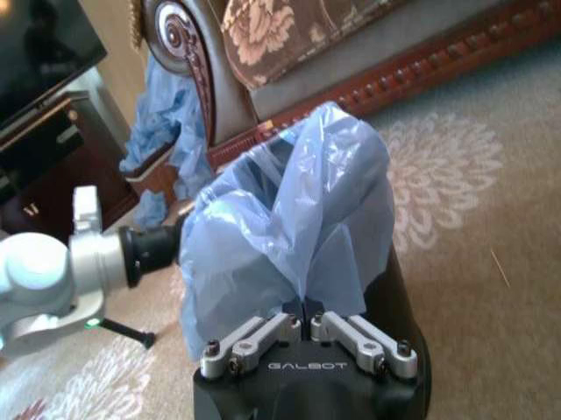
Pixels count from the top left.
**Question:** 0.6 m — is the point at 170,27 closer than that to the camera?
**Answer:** No.

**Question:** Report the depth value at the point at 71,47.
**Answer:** Approximately 1.864 m.

